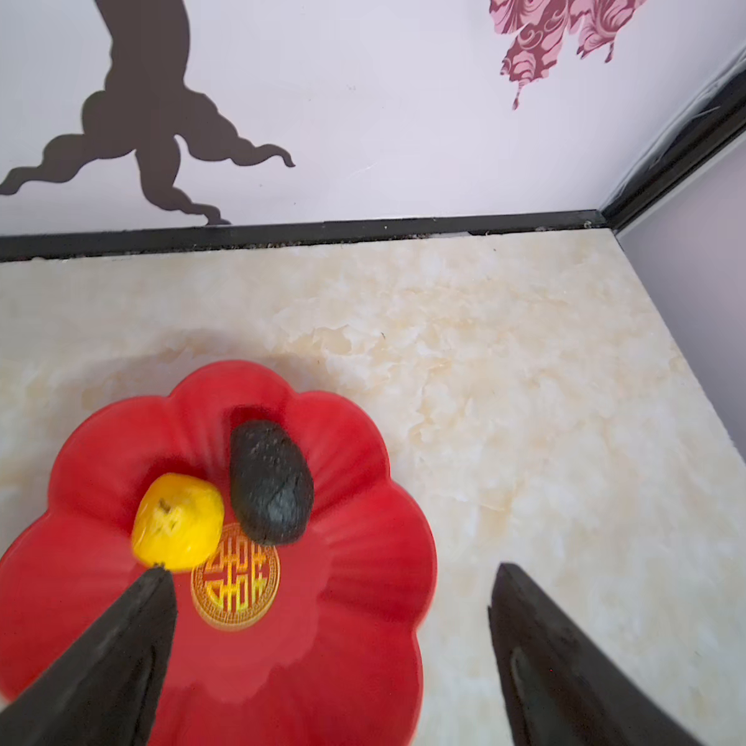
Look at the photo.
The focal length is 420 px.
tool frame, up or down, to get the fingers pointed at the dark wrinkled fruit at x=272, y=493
down
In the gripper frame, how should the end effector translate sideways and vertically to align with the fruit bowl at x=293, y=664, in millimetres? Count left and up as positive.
21, -207
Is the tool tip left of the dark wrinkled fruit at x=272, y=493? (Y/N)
N
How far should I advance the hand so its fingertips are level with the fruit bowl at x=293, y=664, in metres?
0.099
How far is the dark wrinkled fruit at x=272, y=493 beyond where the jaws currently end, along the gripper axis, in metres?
0.138
